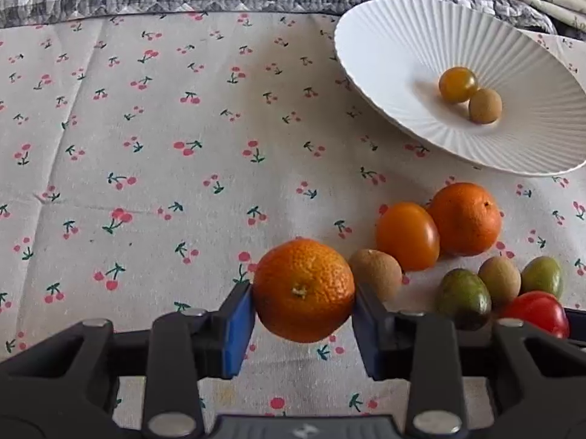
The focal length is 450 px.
**Which side of the image would the cherry-print cloth at [52, 176] move toward on its way to the small tan fruit at [372, 266], the left or the right?**
right

**To get to the small tan fruit at [372, 266], which way along the depth axis does the mandarin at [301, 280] move, closer to the camera or farther from it?**
farther

**Horizontally, relative to the cherry-print cloth at [52, 176], is the mandarin left or right in the picture?**
right

**On screen, is the cherry-print cloth at [52, 176] positioned down or up compared with the mandarin?**
up

**Starting from the cherry-print cloth at [52, 176], which way in the image do you go to reach the red tomato at [537, 308]: up or down?**
down

**would the cherry-print cloth at [52, 176] travel farther from the camera or closer to it on its way to the mandarin?**
closer

**With the cherry-print cloth at [52, 176] as the goal, is the required motion of the red tomato at [537, 308] to the left or to the right in the image?**
left

